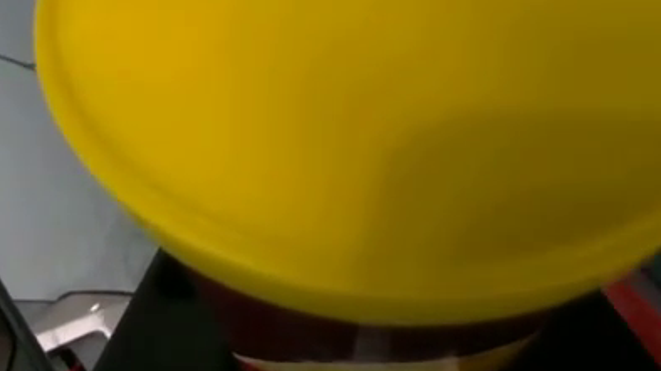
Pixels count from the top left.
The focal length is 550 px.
What distance separates the point at [46, 292] from the camera in centimeters? Roughly is fine. 114 centimetres.
How far does the point at [103, 232] lie from the point of view of this shot in centimeters? Roughly is fine. 116 centimetres.
Tell me which of the point at [17, 78] and the point at [641, 291] sits nearer to the lens. The point at [641, 291].
Guess how far the point at [7, 331] is from the lens. [centimeters] Roughly is fine. 37 centimetres.
